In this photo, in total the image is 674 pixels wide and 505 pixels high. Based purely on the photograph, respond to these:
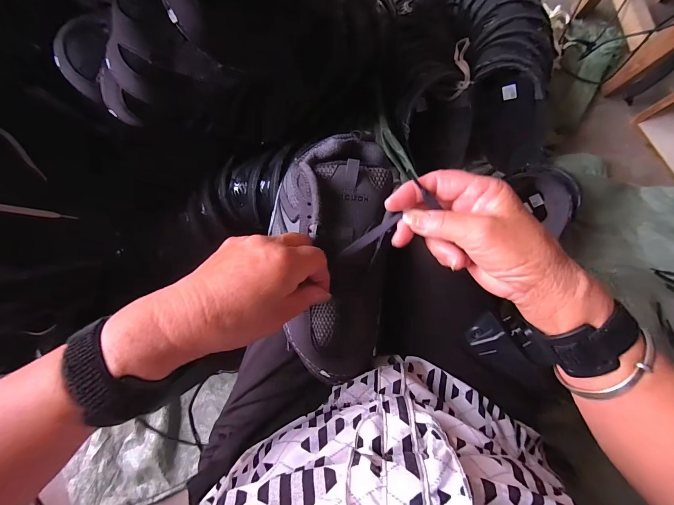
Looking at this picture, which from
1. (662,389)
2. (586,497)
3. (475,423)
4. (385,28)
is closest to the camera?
(662,389)

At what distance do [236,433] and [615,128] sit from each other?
3.463ft

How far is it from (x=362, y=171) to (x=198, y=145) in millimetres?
439

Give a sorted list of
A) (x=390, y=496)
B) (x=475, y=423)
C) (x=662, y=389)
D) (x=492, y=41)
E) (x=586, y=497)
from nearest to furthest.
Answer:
(x=390, y=496)
(x=662, y=389)
(x=475, y=423)
(x=586, y=497)
(x=492, y=41)

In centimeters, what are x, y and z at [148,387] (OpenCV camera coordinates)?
(-11.5, 8.2, 19.0)

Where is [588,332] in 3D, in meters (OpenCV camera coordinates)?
(0.164, 0.052, 0.204)

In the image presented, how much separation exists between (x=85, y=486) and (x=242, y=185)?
0.674 metres

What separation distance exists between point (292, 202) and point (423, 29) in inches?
22.85

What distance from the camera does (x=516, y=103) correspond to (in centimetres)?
66.1

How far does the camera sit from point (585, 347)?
20.5cm

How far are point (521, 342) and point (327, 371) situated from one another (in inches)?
6.62

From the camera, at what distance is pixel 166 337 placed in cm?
18.1

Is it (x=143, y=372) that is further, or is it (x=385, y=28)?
(x=385, y=28)

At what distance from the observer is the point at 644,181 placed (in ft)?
2.530

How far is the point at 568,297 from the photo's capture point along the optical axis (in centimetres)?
20.5

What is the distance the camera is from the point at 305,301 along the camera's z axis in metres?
0.245

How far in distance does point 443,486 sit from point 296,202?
222 millimetres

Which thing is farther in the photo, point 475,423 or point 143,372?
point 475,423

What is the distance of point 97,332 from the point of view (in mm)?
182

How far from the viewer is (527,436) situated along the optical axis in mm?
298

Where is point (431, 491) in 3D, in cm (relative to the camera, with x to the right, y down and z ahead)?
(4.8, 12.1, 15.9)

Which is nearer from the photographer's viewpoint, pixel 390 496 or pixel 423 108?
pixel 390 496

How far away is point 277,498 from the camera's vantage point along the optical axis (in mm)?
172
